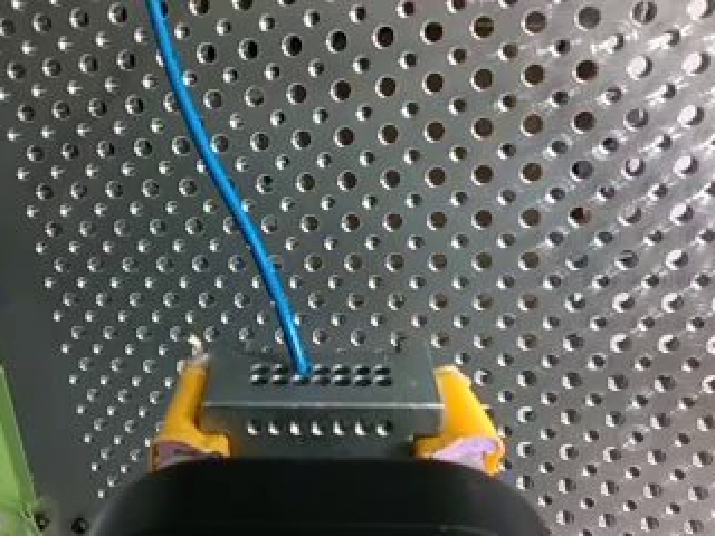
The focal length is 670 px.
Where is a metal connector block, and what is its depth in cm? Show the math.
Position in the image: (351, 409)
Opposite edges: (202, 402), (441, 407)
Apparent span = sqrt((441 - 202)^2 + (407 - 402)^2) = 239 px
Real span ≈ 3.9 cm
Distance from the camera = focal length * real span / apparent span = 670 * 3.9 / 239 = 10.9 cm
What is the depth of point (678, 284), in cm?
29.3
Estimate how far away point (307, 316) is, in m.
0.34
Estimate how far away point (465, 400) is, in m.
0.12
